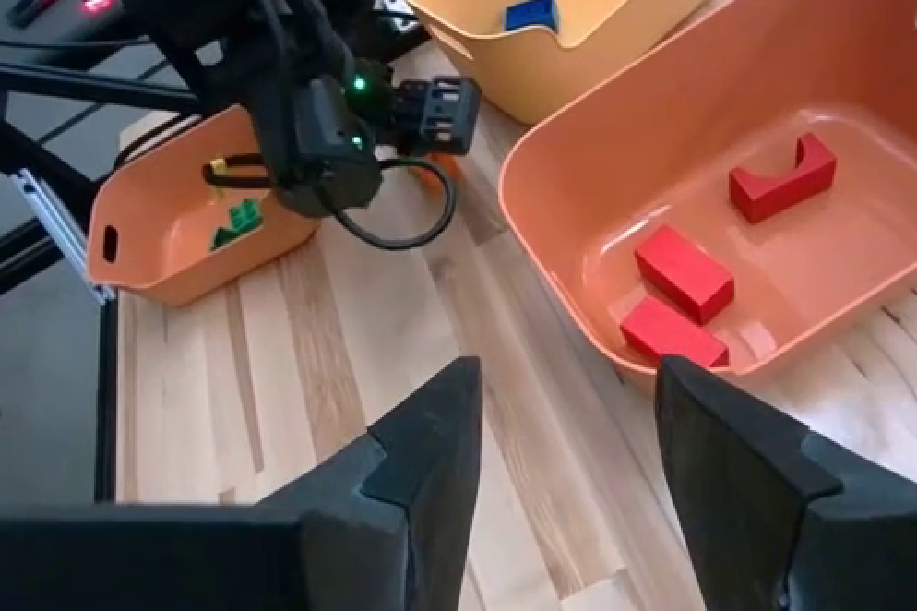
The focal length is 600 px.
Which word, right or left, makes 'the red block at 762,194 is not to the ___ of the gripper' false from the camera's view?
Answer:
right
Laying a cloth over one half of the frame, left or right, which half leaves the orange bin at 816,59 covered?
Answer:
right
